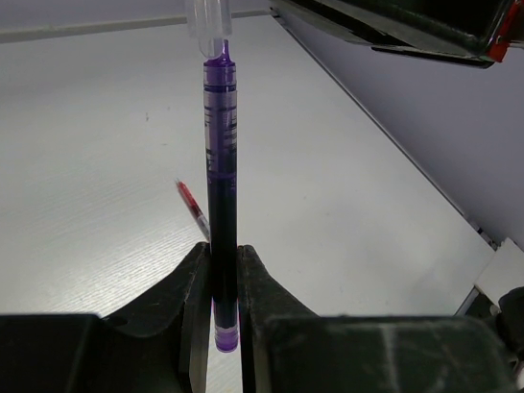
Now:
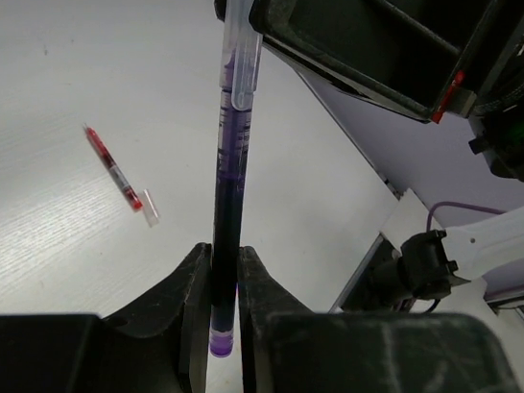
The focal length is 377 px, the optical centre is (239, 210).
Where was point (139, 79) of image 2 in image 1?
hidden
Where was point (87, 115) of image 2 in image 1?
[180, 171]
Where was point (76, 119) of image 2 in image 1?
[170, 175]
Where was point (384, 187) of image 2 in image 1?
[477, 237]
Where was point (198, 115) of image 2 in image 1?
[277, 168]
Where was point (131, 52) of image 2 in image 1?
hidden
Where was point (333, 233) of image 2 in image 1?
[419, 283]
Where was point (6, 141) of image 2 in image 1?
[113, 195]
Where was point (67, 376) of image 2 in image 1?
on the gripper
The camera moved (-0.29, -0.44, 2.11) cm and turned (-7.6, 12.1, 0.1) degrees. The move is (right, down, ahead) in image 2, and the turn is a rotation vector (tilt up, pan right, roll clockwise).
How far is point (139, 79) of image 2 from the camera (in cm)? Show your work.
In image 1: hidden, so can't triangulate
Depth ~ 53.4 cm
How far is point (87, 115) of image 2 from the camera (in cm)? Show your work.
In image 1: (180, 171)
Lens distortion: small
With the camera's turn undone = (180, 171) rotated by (7.6, -12.1, -0.1) degrees = (92, 116)
Disparity in x = 92 - 87 = 5 px, too small to triangulate
Depth ~ 46.2 cm
